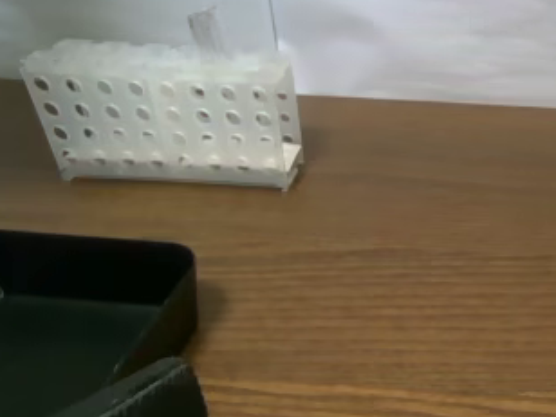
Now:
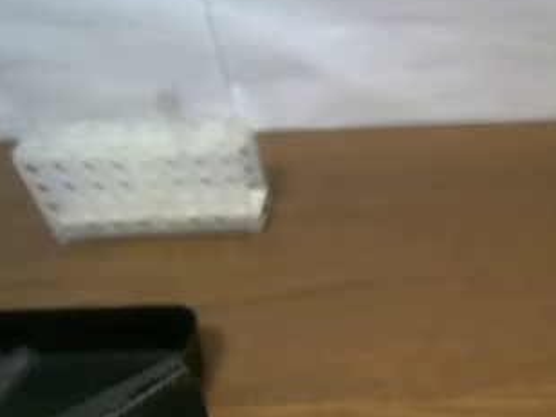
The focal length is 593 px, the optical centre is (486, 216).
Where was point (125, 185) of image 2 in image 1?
[142, 114]
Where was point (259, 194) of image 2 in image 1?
[292, 147]
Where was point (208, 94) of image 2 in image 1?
[252, 46]
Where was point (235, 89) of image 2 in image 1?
[281, 44]
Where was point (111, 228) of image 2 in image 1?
[122, 167]
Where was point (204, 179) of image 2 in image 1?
[233, 117]
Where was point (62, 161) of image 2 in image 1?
[75, 78]
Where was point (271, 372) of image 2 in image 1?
[278, 341]
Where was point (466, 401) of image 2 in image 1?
[518, 403]
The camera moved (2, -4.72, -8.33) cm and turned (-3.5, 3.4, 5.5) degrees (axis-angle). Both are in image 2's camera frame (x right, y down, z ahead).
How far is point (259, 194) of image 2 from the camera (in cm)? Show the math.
Match in image 1: (292, 147)
Lens distortion: small
Without the rotation = (292, 147) rotated by (3.5, -3.4, -5.5) degrees = (243, 129)
Disparity in y = 129 - 194 = -65 px
Pixels from centre = 129 - 216 = -87 px
Depth = (focal length * move down - pixels from centre * move ahead) / disparity = (593 * (-4.72) - (-87) * (-8.33)) / (-65) = (-2798.96 - 724.71) / (-65) = -3523.67 / (-65) = 54.2 cm
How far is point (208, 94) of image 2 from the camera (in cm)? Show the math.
Match in image 1: (252, 46)
Lens distortion: small
Without the rotation = (252, 46) rotated by (3.5, -3.4, -5.5) degrees = (188, 27)
Disparity in y = 27 - 94 = -67 px
Pixels from centre = 27 - 216 = -189 px
Depth = (focal length * move down - pixels from centre * move ahead) / disparity = (593 * (-4.72) - (-189) * (-8.33)) / (-67) = (-2798.96 - 1574.37) / (-67) = -4373.33 / (-67) = 65.3 cm
